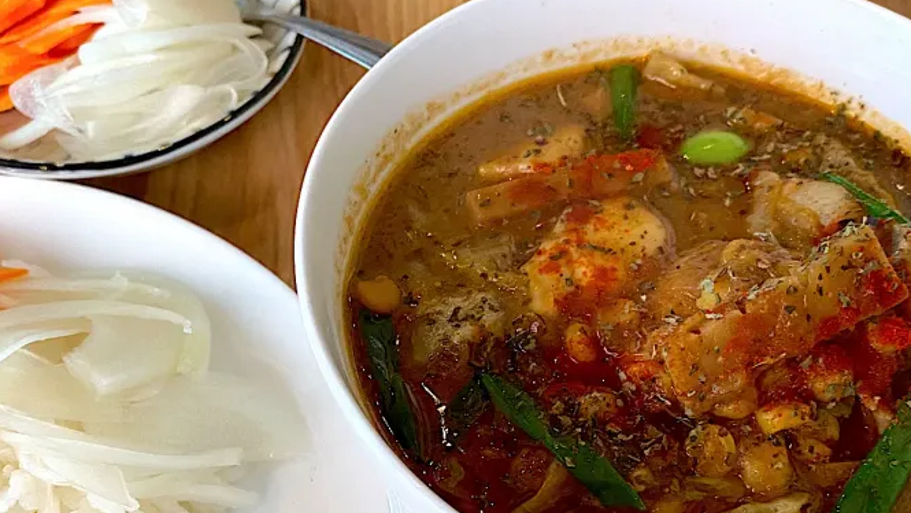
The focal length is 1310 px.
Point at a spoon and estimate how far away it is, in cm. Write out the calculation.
Pixel: (321, 33)
Opposite edges: (237, 3), (384, 55)
Apparent span = √((384 − 237)² + (55 − 3)²) = 156 px
True span ≈ 4.3 cm
Distance from the camera = focal length × true span ÷ apparent span = 1310 × 4.3 ÷ 156 = 36.1 cm
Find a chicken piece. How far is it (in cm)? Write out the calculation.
Pixel: (773, 321)
Opposite edges: (658, 384), (885, 261)
Apparent span = √((885 − 658)² + (384 − 261)²) = 258 px
True span ≈ 5.4 cm
Distance from the camera = focal length × true span ÷ apparent span = 1310 × 5.4 ÷ 258 = 27.4 cm
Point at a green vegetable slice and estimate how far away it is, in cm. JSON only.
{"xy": [866, 499], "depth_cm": 26.6}
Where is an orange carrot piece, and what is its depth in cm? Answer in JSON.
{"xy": [7, 2], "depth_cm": 38.8}
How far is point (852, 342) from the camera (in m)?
0.28
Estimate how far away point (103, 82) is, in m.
0.37
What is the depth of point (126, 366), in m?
0.31
